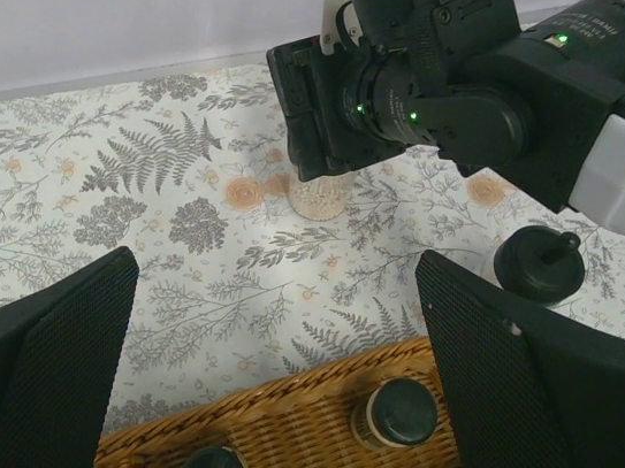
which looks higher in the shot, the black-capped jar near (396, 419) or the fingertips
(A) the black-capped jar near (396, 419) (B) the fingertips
B

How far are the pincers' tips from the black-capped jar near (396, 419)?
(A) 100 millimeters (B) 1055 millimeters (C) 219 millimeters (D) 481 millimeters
C

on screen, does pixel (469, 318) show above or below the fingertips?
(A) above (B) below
B

